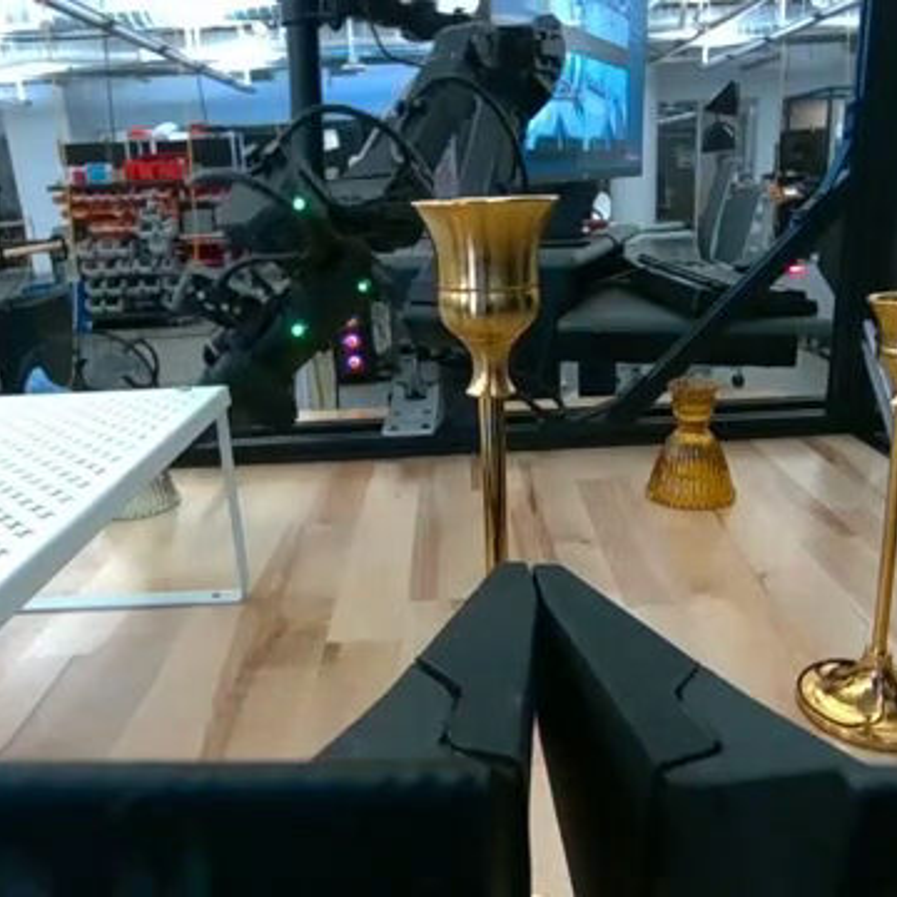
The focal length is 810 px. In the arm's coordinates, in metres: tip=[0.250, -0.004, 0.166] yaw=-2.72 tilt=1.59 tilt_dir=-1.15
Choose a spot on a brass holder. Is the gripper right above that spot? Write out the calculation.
Brass holder: at (868, 701)
Where the gripper would land: below the picture
Gap right in the picture ≈ 0.174 m
Gap up in the picture ≈ 0.222 m
Picture right, in the arm's axes = (cos(yaw), sin(yaw)) = (cos(-2.72), sin(-2.72)) = (-0.912, -0.409)
Picture up, in the arm's axes = (-sin(yaw), cos(yaw)) = (0.409, -0.912)
Move = gap right × picture right + gap up × picture up = 0.174 × (-0.912, -0.409) + 0.222 × (0.409, -0.912) = (-0.068, -0.274) m
New position = tip + move = (0.250, -0.004) + (-0.068, -0.274) = (0.182, -0.278) m
Distance to move = √((-0.068)² + (-0.274)²) = 0.282 m
Lined up (within 0.02 m)? 0.282 ≥ 0.02, so no
